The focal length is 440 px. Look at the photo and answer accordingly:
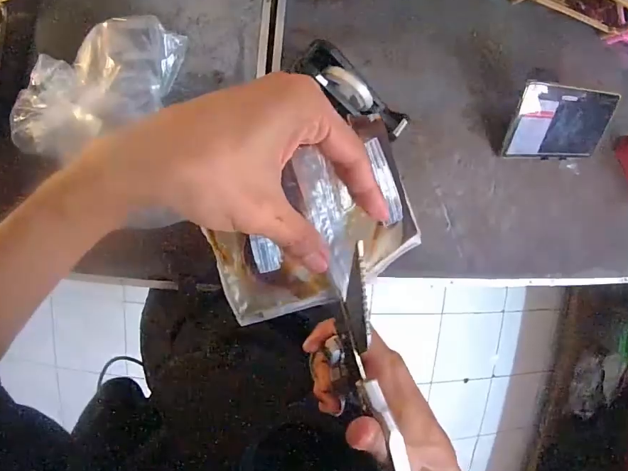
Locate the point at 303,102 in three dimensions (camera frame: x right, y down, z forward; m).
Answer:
(-0.005, -0.060, 0.192)

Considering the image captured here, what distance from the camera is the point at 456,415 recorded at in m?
1.786

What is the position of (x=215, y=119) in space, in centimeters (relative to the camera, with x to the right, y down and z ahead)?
(-4.1, -4.9, 17.8)

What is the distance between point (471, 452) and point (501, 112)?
5.558ft

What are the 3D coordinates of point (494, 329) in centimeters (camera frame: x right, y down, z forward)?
(77.3, 40.6, 173.4)

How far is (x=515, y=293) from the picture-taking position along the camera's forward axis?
5.624ft

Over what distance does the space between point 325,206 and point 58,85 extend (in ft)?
1.700

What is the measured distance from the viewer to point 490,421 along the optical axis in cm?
178.4

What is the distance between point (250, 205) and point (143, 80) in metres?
0.521

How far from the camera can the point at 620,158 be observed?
2.757 ft

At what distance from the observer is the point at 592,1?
767 millimetres

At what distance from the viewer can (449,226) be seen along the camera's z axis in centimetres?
79.4

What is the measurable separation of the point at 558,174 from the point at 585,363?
4.025ft

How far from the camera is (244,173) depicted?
0.187 metres

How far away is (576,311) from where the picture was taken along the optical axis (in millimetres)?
1633

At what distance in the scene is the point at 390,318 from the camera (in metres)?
1.693
